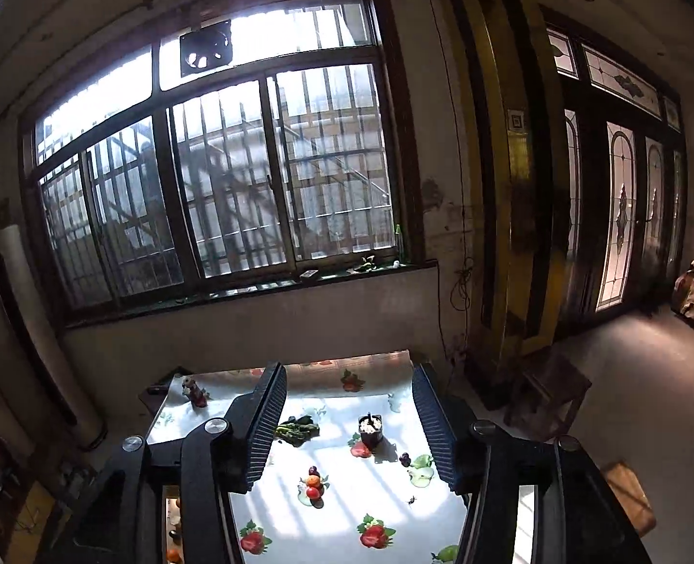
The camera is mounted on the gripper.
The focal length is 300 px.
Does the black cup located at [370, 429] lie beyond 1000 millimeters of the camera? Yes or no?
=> no
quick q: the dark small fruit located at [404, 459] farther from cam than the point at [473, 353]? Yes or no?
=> no
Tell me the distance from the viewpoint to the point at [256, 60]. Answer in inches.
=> 46.5 inches
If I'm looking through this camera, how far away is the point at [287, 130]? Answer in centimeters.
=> 135.2 centimeters
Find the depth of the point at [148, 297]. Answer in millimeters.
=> 1563 millimeters
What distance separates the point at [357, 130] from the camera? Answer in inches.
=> 54.9 inches
